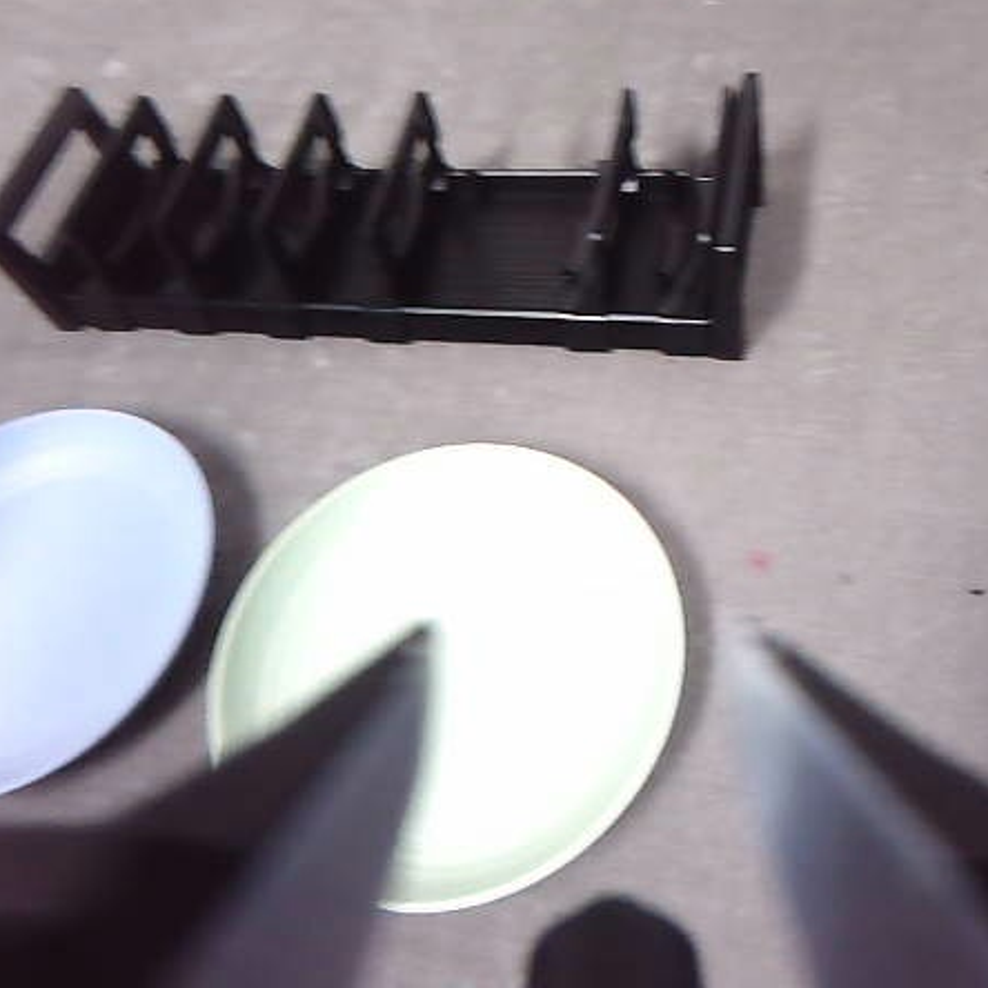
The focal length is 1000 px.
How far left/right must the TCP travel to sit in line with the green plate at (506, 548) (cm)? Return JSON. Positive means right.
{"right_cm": -4.3}
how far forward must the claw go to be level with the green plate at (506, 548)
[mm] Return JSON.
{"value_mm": 303}
